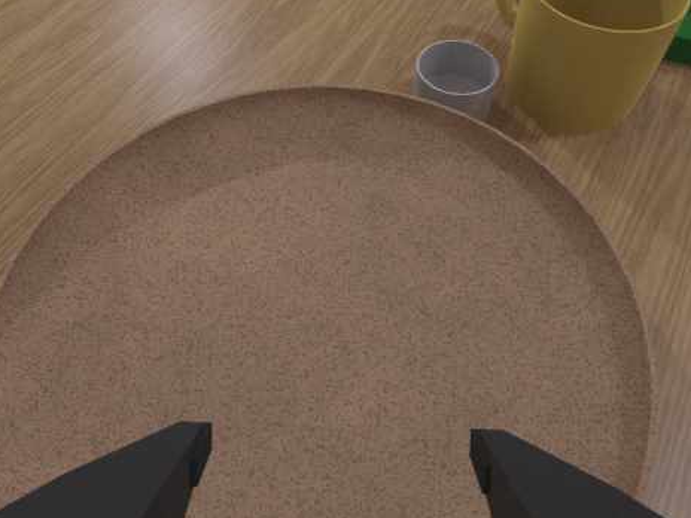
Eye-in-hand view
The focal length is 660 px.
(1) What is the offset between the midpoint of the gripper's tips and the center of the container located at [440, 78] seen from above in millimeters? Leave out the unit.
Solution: 208
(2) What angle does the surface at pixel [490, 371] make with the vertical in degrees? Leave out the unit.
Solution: 90
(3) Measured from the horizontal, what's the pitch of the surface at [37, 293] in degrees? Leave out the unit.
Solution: 31
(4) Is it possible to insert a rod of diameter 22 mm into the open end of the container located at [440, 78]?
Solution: Yes.
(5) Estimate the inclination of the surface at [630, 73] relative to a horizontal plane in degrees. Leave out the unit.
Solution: 88
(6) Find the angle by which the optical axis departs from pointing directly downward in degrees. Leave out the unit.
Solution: 32
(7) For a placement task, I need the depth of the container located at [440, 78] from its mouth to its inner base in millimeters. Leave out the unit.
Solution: 22
